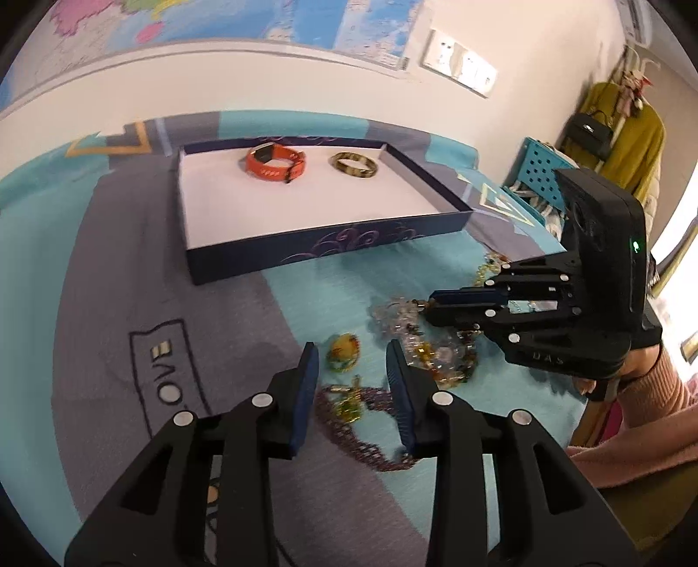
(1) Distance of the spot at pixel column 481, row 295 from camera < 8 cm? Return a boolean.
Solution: false
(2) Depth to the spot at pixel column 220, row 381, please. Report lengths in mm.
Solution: 123 mm
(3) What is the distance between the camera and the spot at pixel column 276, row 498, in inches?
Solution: 3.5 in
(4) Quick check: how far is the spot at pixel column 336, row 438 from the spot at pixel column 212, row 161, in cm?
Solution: 29.6 cm
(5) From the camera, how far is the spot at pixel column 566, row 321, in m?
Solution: 0.124 m
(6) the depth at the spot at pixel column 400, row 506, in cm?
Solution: 9.9 cm
